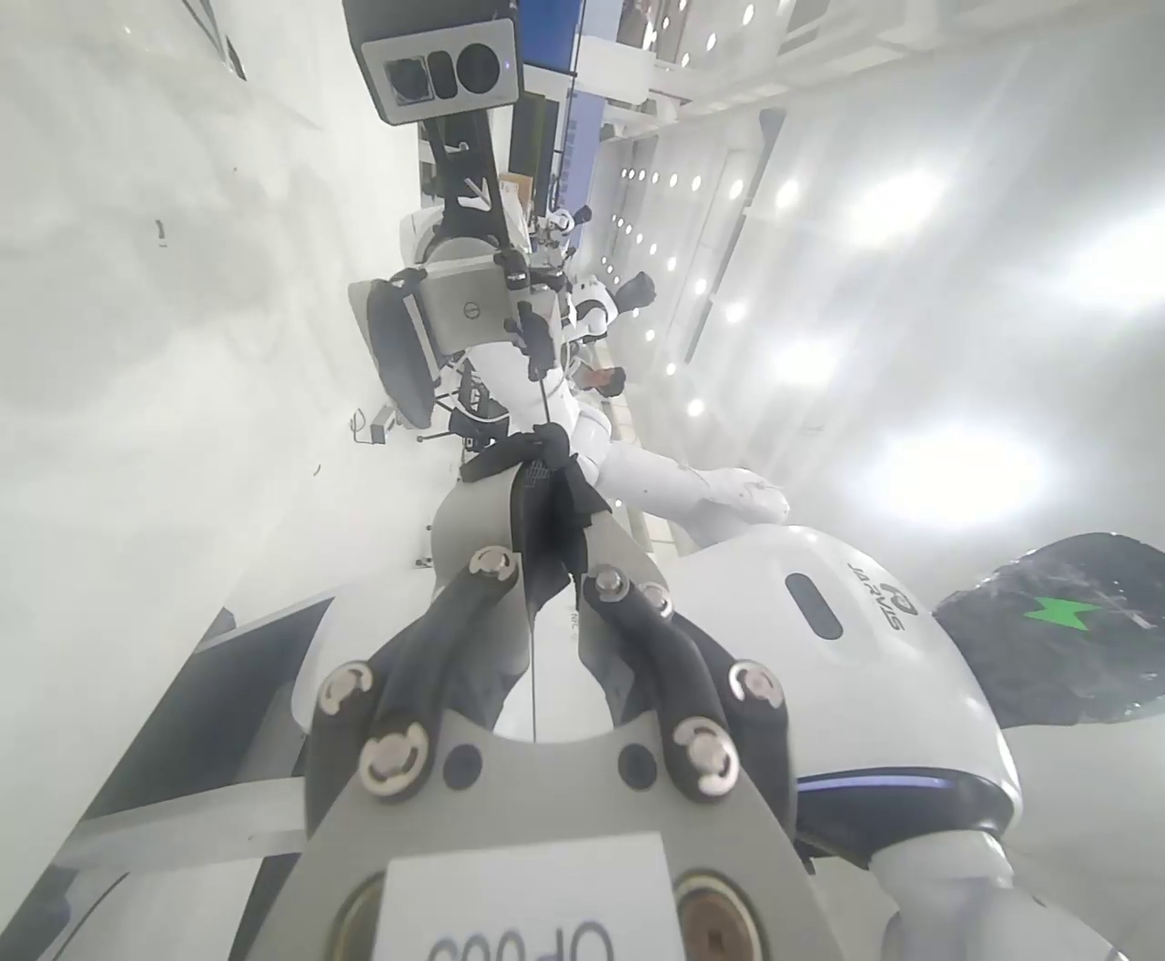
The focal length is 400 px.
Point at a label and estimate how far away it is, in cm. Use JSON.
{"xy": [596, 899], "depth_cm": 4.5}
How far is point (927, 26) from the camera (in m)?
3.567
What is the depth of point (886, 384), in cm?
406.0
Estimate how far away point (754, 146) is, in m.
5.016
